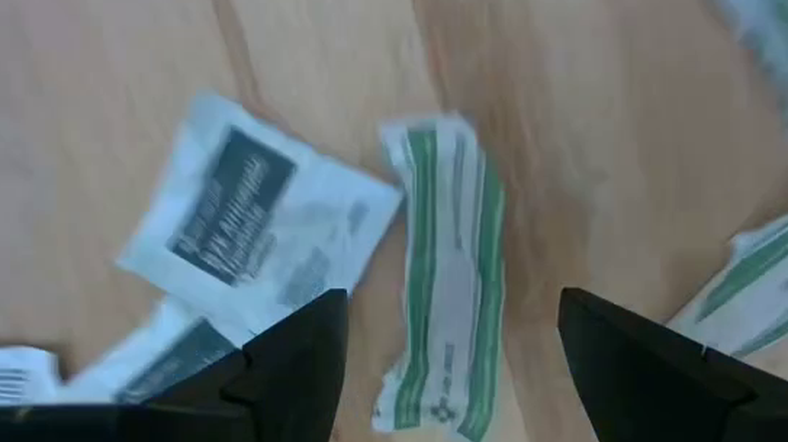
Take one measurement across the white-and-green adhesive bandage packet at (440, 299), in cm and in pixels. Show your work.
Actual size ≈ 7.9 cm
Endpoints: (436, 424), (446, 117)
Size in pixels = √((446 - 436)² + (424 - 117)²) = 307 px
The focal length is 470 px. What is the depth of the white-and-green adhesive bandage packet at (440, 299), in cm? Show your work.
Depth = focal length × actual size / size in pixels = 470 × 7.9 / 307 = 12.1 cm
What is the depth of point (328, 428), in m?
0.090
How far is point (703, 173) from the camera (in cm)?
11.6
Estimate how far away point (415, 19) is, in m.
0.110
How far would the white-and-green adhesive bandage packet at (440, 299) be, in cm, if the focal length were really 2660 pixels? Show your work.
Depth = focal length × actual size / size in pixels = 2660 × 7.9 / 307 = 68.4 cm
